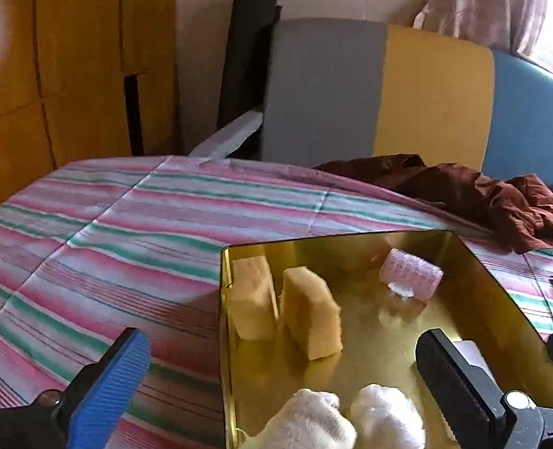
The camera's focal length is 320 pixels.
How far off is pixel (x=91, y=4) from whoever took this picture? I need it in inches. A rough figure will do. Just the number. 28
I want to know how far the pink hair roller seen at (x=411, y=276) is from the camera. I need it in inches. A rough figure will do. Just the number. 13
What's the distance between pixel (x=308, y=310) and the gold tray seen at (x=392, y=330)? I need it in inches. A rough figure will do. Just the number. 4
